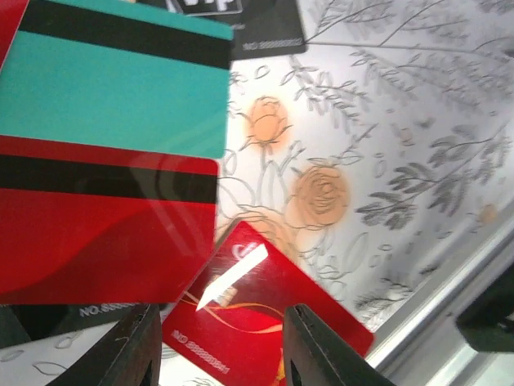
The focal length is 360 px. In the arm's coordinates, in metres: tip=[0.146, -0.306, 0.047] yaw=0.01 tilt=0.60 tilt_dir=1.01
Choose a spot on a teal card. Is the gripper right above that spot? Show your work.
Teal card: pixel (106, 82)
Where the gripper would land: (188, 294)
Offset right in the image ≈ -0.030 m
Offset up in the image ≈ 0.076 m
Image right, in the arm's axes = (cos(yaw), sin(yaw)) = (cos(0.01), sin(0.01)) = (1.000, 0.010)
Image up, in the arm's axes = (-sin(yaw), cos(yaw)) = (-0.010, 1.000)
Move = offset right × image right + offset up × image up = -0.030 × (1.000, 0.010) + 0.076 × (-0.010, 1.000) = (-0.031, 0.076) m
Goal = tip + move = (0.146, -0.306) + (-0.031, 0.076) = (0.115, -0.230) m
Length of the move = √((-0.031)² + 0.076²) = 0.082 m
Lined up (within 0.02 m)? 0.082 ≥ 0.02, so no
